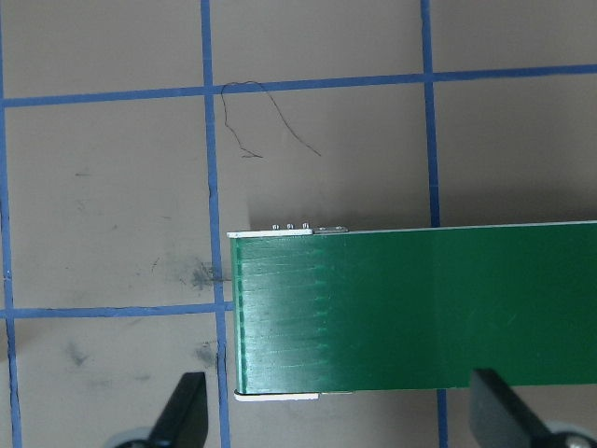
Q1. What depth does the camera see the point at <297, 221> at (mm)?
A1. 477 mm from the camera.

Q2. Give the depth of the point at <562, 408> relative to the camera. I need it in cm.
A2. Around 46.8 cm.

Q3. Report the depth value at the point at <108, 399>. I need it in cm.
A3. About 48.6 cm from the camera.

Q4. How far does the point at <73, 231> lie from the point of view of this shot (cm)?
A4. Close to 48.6 cm.

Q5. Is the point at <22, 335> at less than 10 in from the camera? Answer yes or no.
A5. No.

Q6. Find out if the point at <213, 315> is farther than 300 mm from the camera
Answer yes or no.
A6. Yes.

